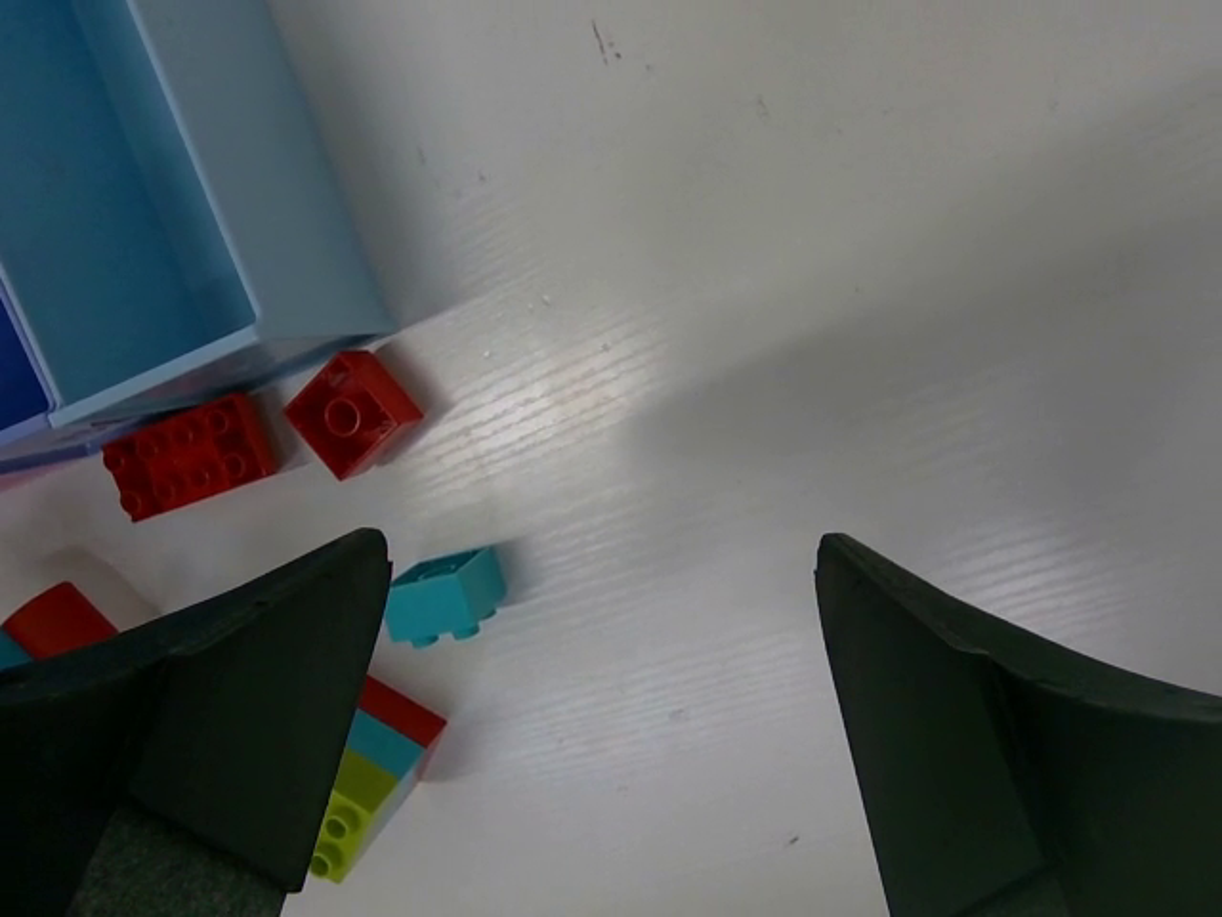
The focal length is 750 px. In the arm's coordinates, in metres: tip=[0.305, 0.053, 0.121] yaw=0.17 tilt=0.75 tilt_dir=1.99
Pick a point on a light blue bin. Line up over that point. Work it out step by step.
Light blue bin: at (184, 266)
Going straight down, the gripper lands at: (684, 463)
Offset right in the image ≈ -0.183 m
Offset up in the image ≈ 0.067 m
Image right, in the arm's axes = (cos(yaw), sin(yaw)) = (cos(0.17), sin(0.17)) = (0.986, 0.169)
Image up, in the arm's axes = (-sin(yaw), cos(yaw)) = (-0.169, 0.986)
Move = offset right * image right + offset up * image up = -0.183 * (0.986, 0.169) + 0.067 * (-0.169, 0.986) = (-0.192, 0.035) m
New position = tip + move = (0.305, 0.053) + (-0.192, 0.035) = (0.113, 0.088) m
Distance to move = sqrt((-0.192)^2 + 0.035^2) = 0.195 m
Lined up already (within 0.02 m)? 0.195 >= 0.02, so no
